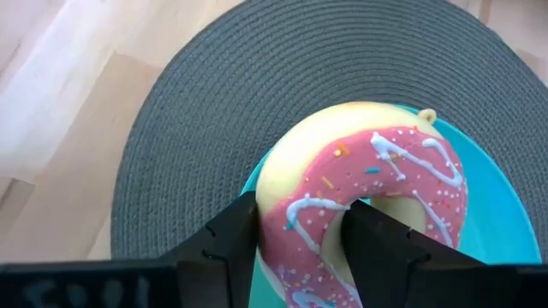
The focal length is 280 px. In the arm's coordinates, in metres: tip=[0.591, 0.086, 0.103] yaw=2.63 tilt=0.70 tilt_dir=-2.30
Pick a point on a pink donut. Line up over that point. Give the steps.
Pink donut: at (376, 192)
Going straight down, the gripper lands at: (302, 205)
Gap right in the image ≈ 0.018 m
Gap up in the image ≈ 0.001 m
Image right, in the arm's axes = (cos(yaw), sin(yaw)) = (cos(2.63), sin(2.63)) = (-0.872, 0.490)
Image up, in the arm's axes = (-sin(yaw), cos(yaw)) = (-0.490, -0.872)
Move = gap right × image right + gap up × image up = 0.018 × (-0.872, 0.490) + 0.001 × (-0.490, -0.872) = (-0.016, 0.008) m
New position = tip + move = (0.591, 0.086) + (-0.016, 0.008) = (0.575, 0.094) m
Length of the move = √((-0.016)² + 0.008²) = 0.018 m
Lined up to begin with (within 0.02 m)? 0.018 < 0.02, so yes
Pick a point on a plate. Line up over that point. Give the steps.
Plate: at (502, 205)
Going straight down, the gripper lands at: (302, 205)
Gap right in the image ≈ 0.157 m
Gap up in the image ≈ 0.011 m
Image right, in the arm's axes = (cos(yaw), sin(yaw)) = (cos(2.63), sin(2.63)) = (-0.872, 0.490)
Image up, in the arm's axes = (-sin(yaw), cos(yaw)) = (-0.490, -0.872)
Move = gap right × image right + gap up × image up = 0.157 × (-0.872, 0.490) + 0.011 × (-0.490, -0.872) = (-0.142, 0.067) m
New position = tip + move = (0.591, 0.086) + (-0.142, 0.067) = (0.449, 0.153) m
Length of the move = √((-0.142)² + 0.067²) = 0.157 m
Lined up to begin with (within 0.02 m)? 0.157 ≥ 0.02, so no
